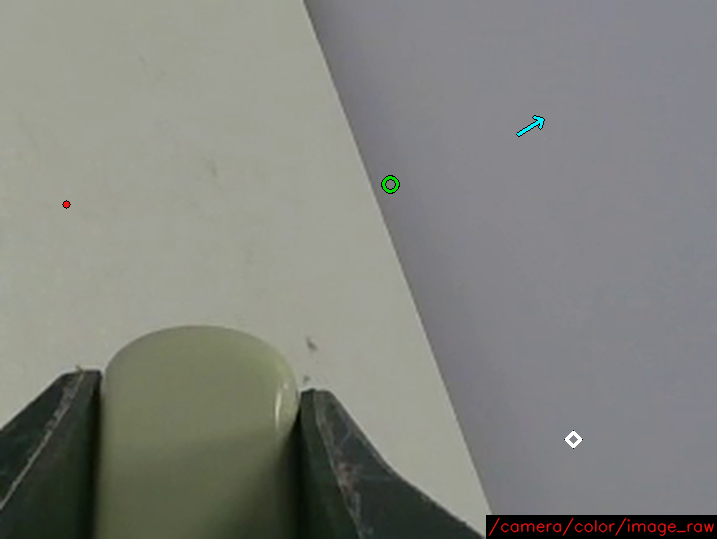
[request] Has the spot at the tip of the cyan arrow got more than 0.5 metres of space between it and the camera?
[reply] Yes.
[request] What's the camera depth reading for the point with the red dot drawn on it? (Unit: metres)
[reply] The camera is separated from the point with the red dot drawn on it by 0.551 metres.
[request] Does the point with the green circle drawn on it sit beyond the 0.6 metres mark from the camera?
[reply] Yes.
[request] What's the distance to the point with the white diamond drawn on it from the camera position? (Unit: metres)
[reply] The camera sees the point with the white diamond drawn on it at a depth of 0.836 metres.
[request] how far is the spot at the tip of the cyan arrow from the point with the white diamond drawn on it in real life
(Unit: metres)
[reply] The spot at the tip of the cyan arrow lies at a distance from the point with the white diamond drawn on it of about 0.269 metres.
